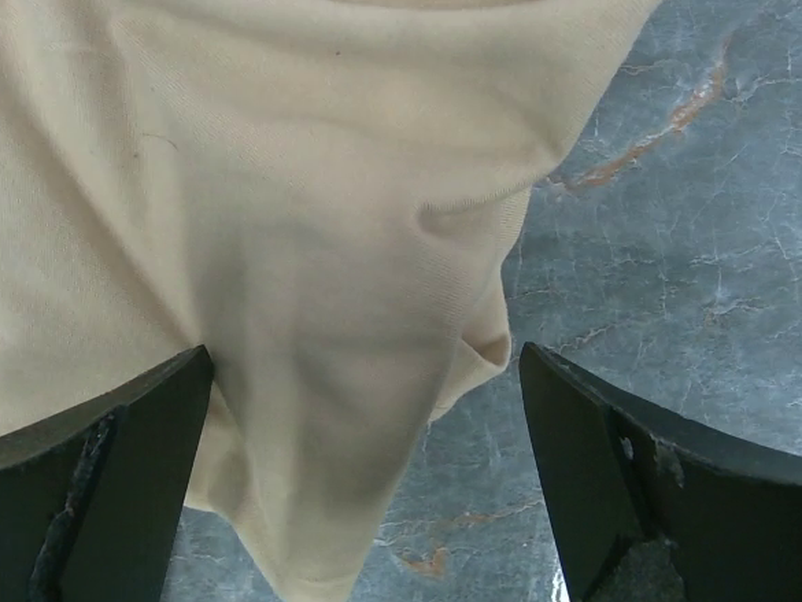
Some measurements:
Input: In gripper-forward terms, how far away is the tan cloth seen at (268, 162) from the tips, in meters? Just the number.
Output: 0.026
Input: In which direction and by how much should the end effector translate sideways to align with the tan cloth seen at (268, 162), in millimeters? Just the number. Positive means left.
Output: 23
